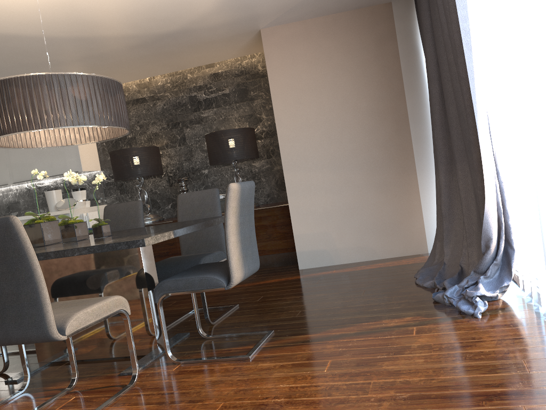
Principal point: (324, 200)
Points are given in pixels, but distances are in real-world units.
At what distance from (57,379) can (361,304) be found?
6.30 ft

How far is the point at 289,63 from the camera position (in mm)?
4767

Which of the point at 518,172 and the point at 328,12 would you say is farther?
the point at 328,12

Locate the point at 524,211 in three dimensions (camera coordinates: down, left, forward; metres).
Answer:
(0.06, -1.11, 2.59)

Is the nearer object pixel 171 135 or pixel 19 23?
pixel 19 23

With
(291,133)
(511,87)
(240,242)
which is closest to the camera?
(511,87)

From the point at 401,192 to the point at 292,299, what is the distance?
1.66 meters

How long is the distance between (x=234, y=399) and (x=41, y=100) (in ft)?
6.21

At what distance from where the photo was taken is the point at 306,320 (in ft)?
10.2

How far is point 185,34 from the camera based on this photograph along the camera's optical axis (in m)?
4.61

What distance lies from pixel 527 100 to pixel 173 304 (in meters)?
3.37

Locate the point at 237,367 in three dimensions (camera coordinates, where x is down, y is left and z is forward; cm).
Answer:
(88, 46, 248)

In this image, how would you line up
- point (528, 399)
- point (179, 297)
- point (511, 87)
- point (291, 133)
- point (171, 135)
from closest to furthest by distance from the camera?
1. point (528, 399)
2. point (511, 87)
3. point (179, 297)
4. point (291, 133)
5. point (171, 135)

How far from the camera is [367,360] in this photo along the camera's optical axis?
230 cm

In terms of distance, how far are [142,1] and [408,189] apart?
113 inches

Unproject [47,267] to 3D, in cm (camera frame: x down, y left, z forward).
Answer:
(42, 176, 297)

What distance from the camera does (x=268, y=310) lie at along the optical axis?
11.5 feet

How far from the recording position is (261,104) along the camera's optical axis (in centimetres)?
586

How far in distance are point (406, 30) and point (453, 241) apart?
2209mm

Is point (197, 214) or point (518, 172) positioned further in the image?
point (197, 214)

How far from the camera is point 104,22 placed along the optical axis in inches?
157

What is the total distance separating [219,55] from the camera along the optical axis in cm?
546

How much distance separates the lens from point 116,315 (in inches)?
97.7
